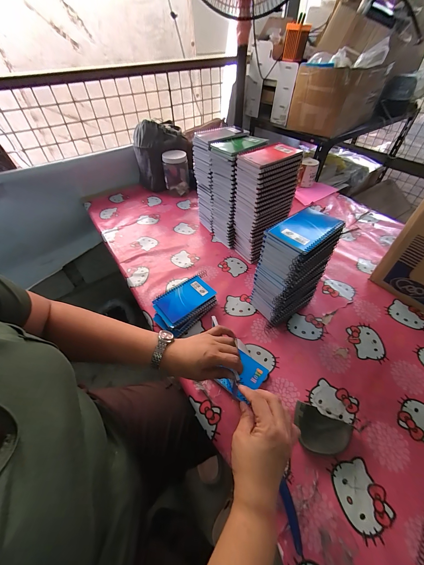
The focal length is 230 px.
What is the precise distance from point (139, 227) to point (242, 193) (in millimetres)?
432

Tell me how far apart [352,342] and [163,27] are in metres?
2.128

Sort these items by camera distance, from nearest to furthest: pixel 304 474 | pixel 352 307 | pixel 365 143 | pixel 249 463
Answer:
pixel 249 463 < pixel 304 474 < pixel 352 307 < pixel 365 143

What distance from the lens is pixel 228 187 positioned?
1.986ft

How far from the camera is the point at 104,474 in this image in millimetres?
270

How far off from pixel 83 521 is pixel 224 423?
0.257 metres

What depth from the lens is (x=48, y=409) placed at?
21.2cm

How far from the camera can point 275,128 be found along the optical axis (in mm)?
1066

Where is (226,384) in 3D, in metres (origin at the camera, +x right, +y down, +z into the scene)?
(0.029, 0.200, 0.442)

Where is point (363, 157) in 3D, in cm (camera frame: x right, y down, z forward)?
(96.7, -79.8, 143.8)

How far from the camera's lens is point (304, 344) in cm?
50.7

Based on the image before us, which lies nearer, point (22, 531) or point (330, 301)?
point (22, 531)

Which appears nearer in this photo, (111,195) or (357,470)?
(357,470)

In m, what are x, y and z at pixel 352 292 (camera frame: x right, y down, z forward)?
(0.375, 0.026, 0.601)

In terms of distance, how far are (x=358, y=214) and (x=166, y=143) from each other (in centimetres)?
79.1

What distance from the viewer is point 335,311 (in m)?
0.557

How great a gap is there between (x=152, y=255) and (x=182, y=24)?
1686 mm

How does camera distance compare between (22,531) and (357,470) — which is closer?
(22,531)

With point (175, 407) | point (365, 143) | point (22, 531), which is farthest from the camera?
point (365, 143)

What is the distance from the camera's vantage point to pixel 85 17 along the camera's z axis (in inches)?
52.23

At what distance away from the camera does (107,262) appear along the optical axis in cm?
112.1

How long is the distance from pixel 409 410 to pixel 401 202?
4.639ft

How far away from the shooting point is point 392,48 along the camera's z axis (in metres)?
0.739
